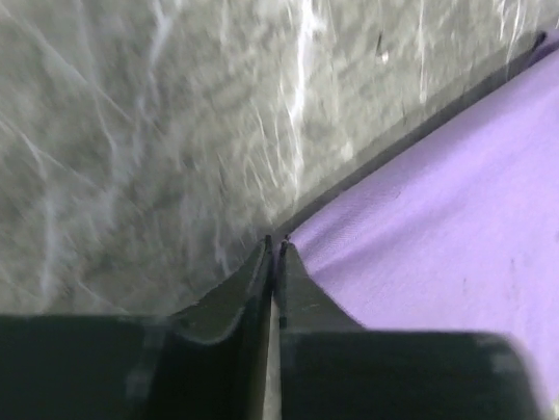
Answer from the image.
What's the range from the camera to the spot at (382, 185)? No need to be exact. -> About 18 centimetres
In this picture, how far from the camera is the spot at (107, 266)? No need to be exact. -> About 13 centimetres
distance from camera to the spot at (435, 218)? No need to be exact. -> About 20 centimetres
what is distance of the spot at (282, 83) to the camera
No need to be exact. -> About 15 centimetres
